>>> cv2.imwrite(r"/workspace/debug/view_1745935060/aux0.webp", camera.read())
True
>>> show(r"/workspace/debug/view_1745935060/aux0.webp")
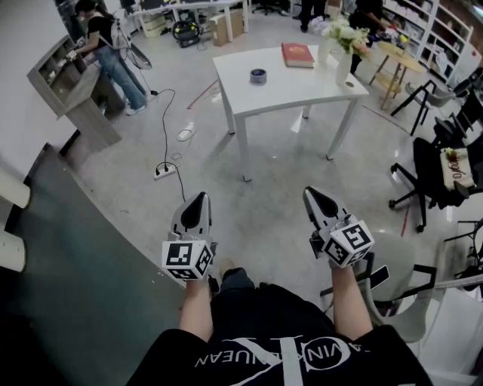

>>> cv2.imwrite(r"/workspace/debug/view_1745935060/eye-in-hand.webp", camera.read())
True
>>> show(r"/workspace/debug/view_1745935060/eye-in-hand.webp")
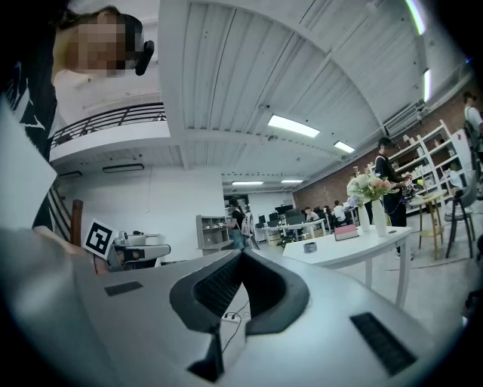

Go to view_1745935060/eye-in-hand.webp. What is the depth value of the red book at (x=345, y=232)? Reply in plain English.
Roughly 63 cm.
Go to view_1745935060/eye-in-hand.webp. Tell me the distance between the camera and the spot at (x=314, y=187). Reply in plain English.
The camera is 510 cm from the spot at (x=314, y=187).
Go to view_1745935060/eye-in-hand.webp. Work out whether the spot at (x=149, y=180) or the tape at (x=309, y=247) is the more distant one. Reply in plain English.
The spot at (x=149, y=180) sits farther back.
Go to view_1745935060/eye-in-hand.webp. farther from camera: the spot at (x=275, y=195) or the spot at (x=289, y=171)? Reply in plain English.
The spot at (x=275, y=195) is deeper.
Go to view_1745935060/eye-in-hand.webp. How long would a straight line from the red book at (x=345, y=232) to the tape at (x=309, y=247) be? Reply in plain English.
Around 30 cm.
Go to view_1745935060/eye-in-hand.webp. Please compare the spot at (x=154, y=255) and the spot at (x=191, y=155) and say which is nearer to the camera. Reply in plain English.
Going with the spot at (x=154, y=255).
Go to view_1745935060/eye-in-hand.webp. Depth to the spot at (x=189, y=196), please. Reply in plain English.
Roughly 285 cm.
